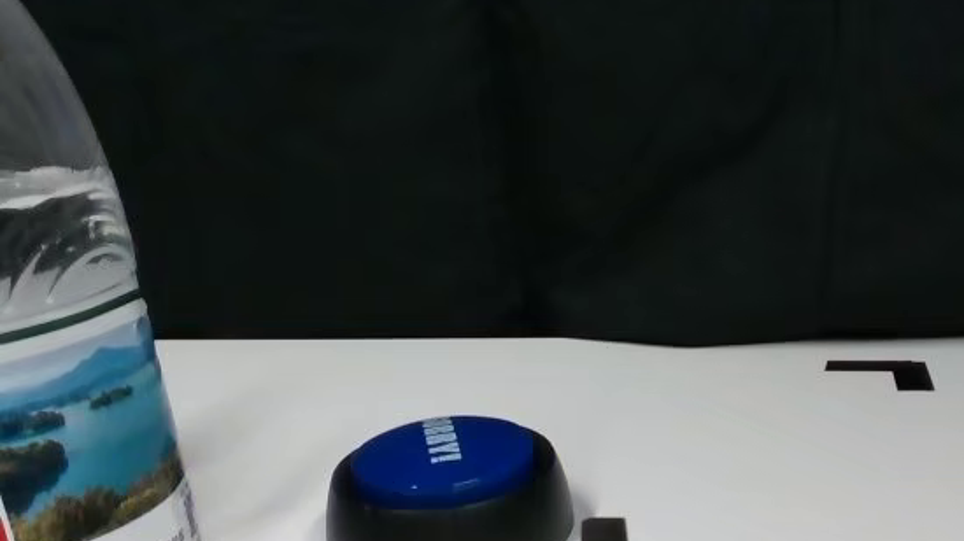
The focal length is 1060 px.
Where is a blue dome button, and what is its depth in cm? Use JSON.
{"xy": [453, 461], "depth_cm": 35.5}
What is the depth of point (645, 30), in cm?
51.7
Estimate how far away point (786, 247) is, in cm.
54.0
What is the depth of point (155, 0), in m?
0.55
